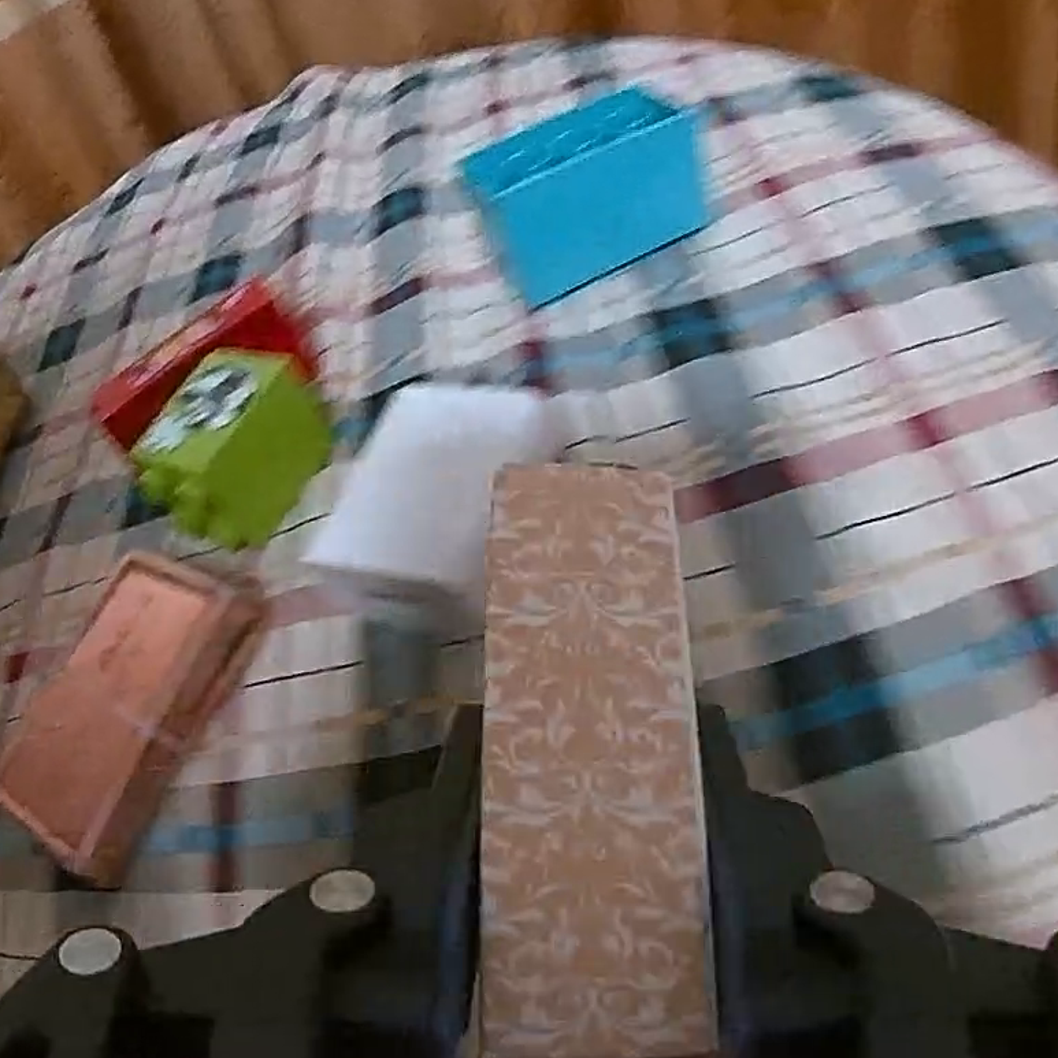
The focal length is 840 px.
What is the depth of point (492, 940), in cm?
7.8
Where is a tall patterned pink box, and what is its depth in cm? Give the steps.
Position in the image: (590, 761)
Edge pixels: (482, 769), (701, 769)
Size in the image = 701 - 482 = 219 px
True size ≈ 2.4 cm
Distance = focal length · true size / size in the image = 840 · 2.4 / 219 = 9.2 cm
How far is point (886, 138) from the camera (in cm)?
23.8
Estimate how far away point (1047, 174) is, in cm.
21.3
